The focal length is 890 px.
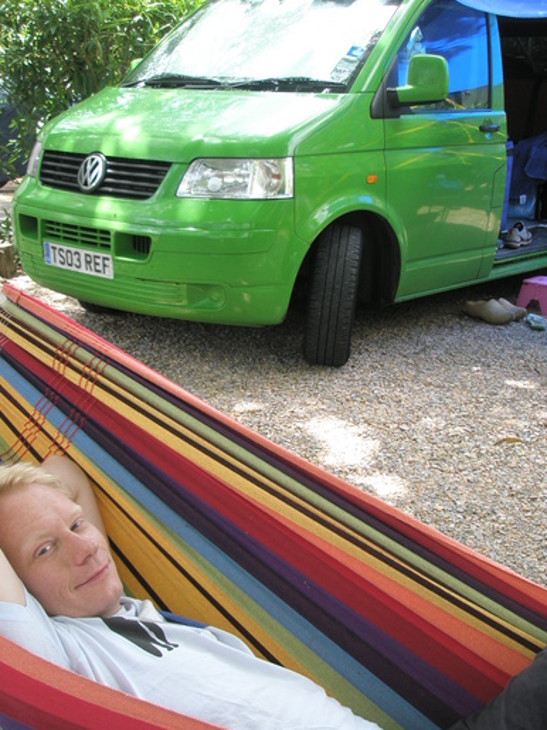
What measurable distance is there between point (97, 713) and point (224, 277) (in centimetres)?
278

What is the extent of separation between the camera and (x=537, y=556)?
275cm

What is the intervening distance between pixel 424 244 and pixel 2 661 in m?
3.64

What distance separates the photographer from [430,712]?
1.65 m

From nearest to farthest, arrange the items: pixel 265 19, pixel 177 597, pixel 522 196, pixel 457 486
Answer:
pixel 177 597, pixel 457 486, pixel 265 19, pixel 522 196

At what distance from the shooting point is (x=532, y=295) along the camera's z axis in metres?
5.69

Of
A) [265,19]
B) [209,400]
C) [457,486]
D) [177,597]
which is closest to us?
[177,597]

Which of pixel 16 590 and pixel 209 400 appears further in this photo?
pixel 209 400

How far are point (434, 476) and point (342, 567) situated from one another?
60.6 inches

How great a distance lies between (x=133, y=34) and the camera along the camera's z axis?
649cm

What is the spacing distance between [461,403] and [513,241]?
197 cm

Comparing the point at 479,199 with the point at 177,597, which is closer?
the point at 177,597

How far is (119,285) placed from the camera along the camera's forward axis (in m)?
4.02

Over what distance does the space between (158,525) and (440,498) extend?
53.9 inches

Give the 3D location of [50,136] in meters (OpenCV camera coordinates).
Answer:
(-1.10, -1.12, 4.41)

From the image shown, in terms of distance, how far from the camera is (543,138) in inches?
253

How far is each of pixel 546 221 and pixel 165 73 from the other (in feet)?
10.0

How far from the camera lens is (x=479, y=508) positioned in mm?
3015

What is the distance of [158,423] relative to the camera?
80.8 inches

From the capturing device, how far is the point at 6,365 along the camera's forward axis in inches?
94.7

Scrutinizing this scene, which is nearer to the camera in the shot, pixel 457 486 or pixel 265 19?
pixel 457 486

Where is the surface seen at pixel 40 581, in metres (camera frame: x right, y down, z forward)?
(-0.44, 0.41, 1.66)

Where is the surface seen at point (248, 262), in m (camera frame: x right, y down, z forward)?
(-0.11, -0.43, 3.80)
